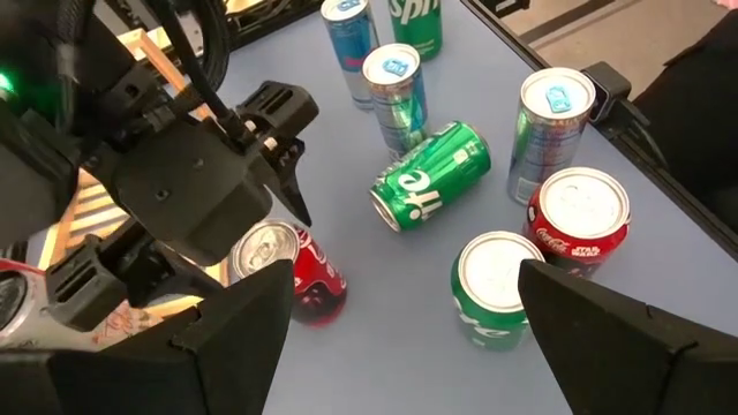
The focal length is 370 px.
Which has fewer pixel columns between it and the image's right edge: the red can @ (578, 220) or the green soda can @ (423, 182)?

the red can

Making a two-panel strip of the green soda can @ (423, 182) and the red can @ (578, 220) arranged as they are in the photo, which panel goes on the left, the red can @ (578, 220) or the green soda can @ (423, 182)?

the green soda can

